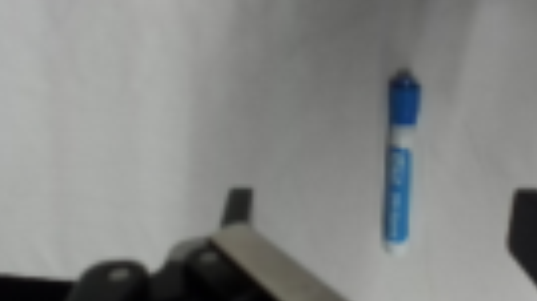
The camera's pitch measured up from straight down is 23 degrees.
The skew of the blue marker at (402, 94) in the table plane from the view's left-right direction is 86 degrees.
